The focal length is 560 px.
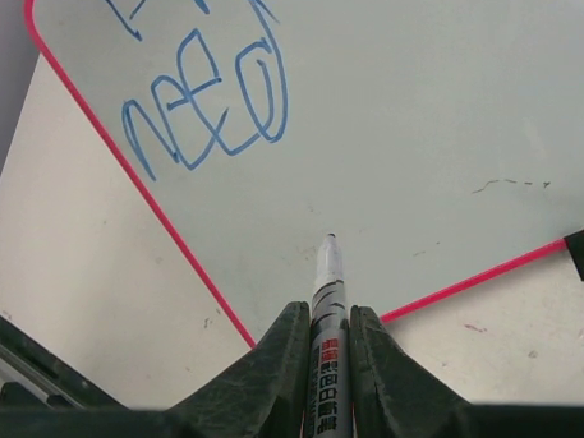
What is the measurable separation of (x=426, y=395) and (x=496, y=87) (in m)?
0.26

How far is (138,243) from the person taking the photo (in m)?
0.54

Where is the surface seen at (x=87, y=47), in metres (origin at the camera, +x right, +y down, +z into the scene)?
(-0.127, -0.107, 0.365)

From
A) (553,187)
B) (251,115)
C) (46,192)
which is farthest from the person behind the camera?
(46,192)

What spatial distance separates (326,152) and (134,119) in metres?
0.13

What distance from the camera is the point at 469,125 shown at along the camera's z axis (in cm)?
31.2

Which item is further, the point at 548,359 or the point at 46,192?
the point at 46,192

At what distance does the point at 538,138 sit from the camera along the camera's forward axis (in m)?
0.31

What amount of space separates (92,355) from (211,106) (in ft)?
1.05

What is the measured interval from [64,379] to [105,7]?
1.292 feet

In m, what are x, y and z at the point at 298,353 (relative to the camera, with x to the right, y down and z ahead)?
(0.001, 0.026, 0.106)

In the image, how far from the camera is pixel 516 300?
345 millimetres

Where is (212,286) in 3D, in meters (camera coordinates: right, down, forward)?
(-0.056, 0.049, 0.405)

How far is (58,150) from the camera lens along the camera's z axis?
631mm

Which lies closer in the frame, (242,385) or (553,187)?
(242,385)

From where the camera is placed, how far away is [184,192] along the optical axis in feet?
1.25

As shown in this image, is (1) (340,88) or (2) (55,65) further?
(2) (55,65)

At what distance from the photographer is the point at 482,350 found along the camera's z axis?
1.157 feet

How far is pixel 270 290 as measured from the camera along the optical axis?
1.265 feet

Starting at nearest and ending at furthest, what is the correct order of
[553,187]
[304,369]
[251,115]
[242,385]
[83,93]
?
[242,385]
[304,369]
[553,187]
[251,115]
[83,93]

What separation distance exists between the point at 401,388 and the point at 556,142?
26.6cm

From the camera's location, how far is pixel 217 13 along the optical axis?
33.0 cm

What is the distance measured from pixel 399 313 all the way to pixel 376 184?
90 mm
